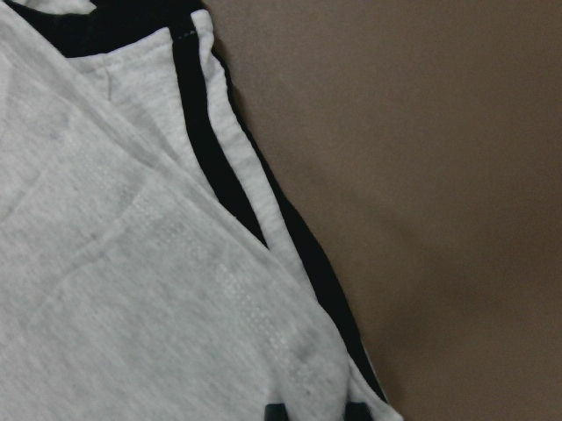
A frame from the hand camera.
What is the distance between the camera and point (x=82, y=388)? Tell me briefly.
Estimated at 166 millimetres.
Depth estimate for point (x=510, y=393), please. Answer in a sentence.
It's roughly 149 millimetres from the lens.
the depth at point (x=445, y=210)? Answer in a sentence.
I'd estimate 158 millimetres.
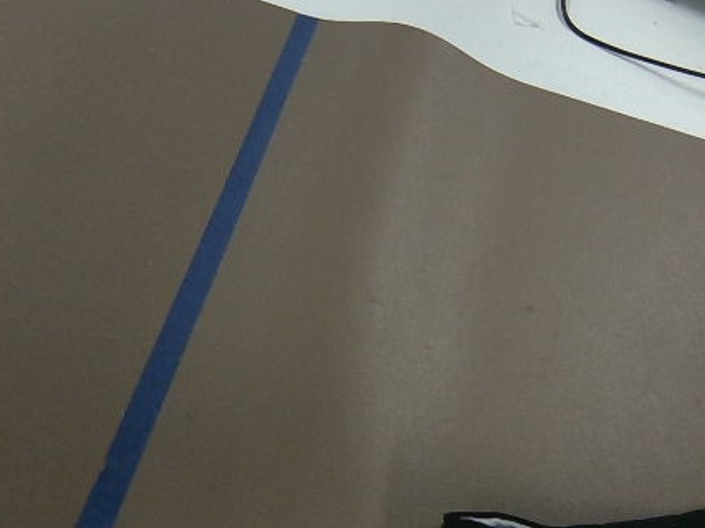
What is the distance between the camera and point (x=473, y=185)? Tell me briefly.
Estimated at 314 millimetres.
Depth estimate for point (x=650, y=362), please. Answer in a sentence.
It's roughly 283 millimetres from the lens.
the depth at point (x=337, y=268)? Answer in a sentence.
I'd estimate 285 millimetres.
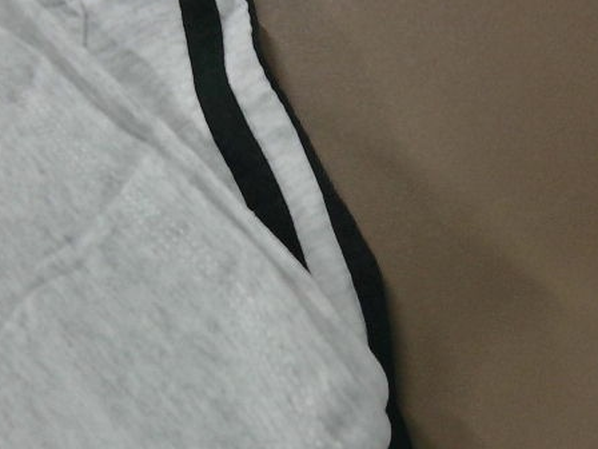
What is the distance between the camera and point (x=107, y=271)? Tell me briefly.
Estimated at 185 millimetres.
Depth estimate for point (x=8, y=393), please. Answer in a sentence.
It's roughly 190 millimetres from the lens.
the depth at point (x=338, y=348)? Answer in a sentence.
I'd estimate 164 millimetres.
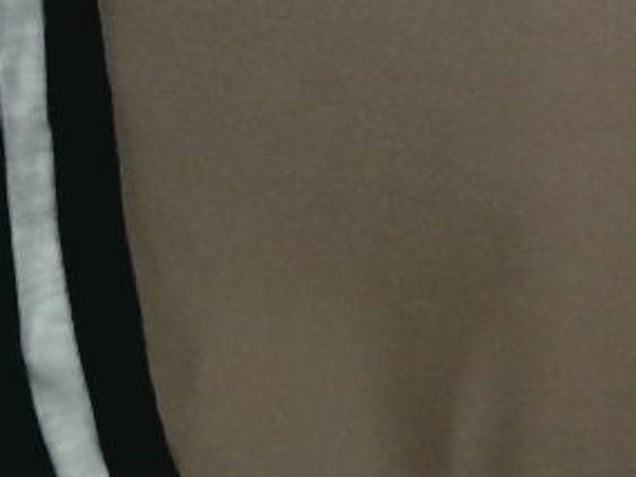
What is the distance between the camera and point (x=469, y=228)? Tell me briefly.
Estimated at 191 millimetres.
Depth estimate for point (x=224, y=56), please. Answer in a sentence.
It's roughly 176 millimetres from the lens.
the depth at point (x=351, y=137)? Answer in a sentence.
I'd estimate 183 millimetres.
